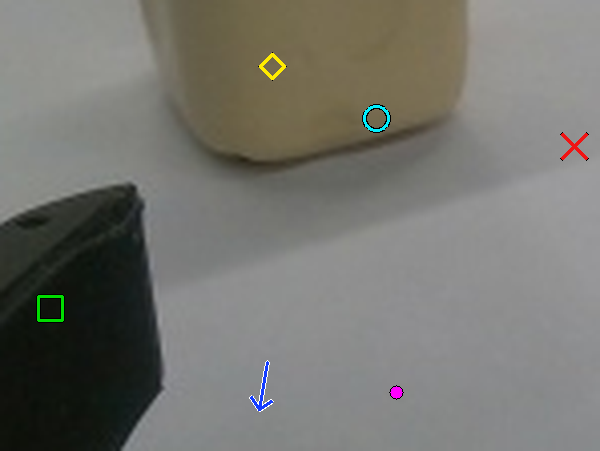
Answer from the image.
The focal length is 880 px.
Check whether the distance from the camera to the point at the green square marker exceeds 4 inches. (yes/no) No
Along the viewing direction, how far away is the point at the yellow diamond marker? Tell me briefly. It's about 9.1 inches away.
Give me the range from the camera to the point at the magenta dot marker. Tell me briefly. I'd say 7.6 inches.
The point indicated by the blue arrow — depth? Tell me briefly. Looks like 7.7 inches.
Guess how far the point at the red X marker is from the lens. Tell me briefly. The point at the red X marker sits about 10.2 inches away.
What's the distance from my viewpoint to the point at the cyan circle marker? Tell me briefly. Close to 9.9 inches.
